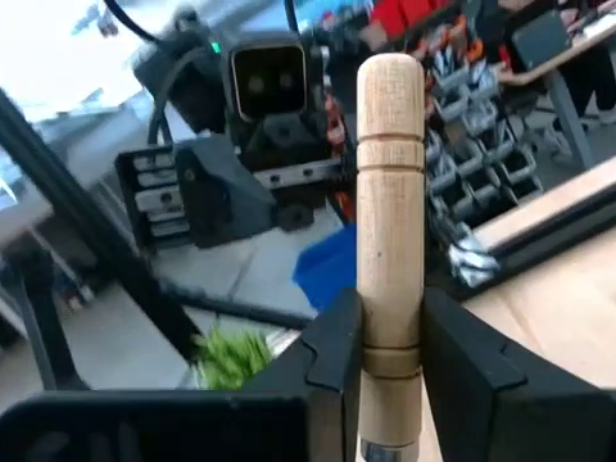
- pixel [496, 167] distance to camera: 85.0 inches.
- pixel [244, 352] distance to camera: 21.2 inches.
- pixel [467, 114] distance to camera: 80.1 inches.
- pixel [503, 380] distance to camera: 2.3 inches.
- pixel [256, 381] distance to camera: 2.4 inches.
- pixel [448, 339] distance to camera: 2.9 inches.
